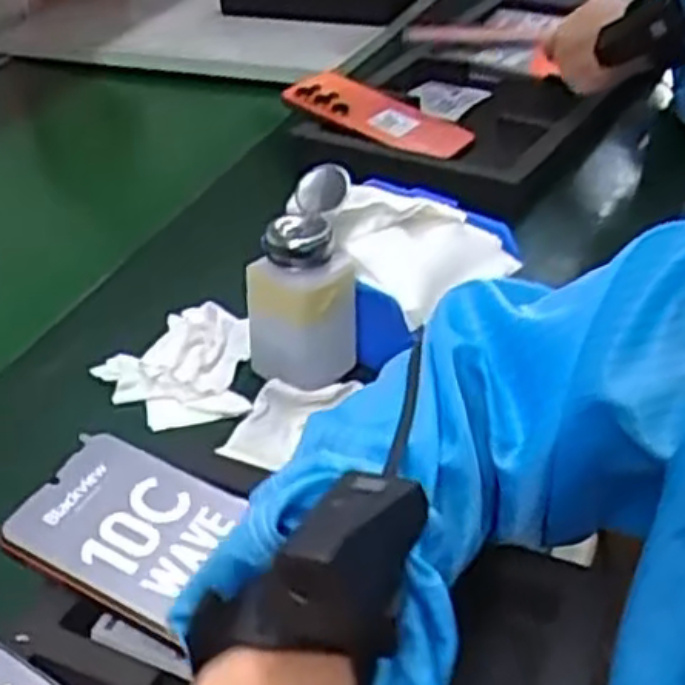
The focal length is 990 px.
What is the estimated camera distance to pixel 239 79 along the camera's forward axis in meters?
1.064

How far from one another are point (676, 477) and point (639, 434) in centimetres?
1.9

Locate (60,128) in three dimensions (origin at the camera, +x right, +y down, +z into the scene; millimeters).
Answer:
(-317, -239, 1121)

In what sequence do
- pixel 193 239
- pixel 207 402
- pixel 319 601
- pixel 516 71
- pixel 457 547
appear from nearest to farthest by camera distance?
pixel 319 601 → pixel 457 547 → pixel 207 402 → pixel 193 239 → pixel 516 71

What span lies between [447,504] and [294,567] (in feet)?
0.356

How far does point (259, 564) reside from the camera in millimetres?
336

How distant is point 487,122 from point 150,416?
1.493 ft

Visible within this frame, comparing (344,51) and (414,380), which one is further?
(344,51)

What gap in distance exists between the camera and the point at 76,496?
0.426m

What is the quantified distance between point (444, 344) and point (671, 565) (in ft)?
0.387

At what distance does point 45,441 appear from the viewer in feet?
1.915

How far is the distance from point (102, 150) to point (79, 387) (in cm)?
58.0

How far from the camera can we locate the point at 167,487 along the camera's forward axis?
0.440 metres

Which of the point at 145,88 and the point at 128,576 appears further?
the point at 145,88

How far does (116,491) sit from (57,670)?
8.7 centimetres

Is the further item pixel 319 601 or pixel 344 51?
pixel 344 51

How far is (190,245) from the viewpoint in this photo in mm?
770

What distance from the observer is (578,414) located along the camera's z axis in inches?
13.98

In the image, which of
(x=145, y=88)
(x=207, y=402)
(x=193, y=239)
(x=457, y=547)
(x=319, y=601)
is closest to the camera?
(x=319, y=601)

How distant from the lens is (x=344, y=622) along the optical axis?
28.7 cm

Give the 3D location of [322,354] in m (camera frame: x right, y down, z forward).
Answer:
(-0.012, 0.008, 0.606)

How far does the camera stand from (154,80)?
1.105 m

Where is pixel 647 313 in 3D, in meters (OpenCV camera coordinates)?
(0.104, -0.010, 0.343)
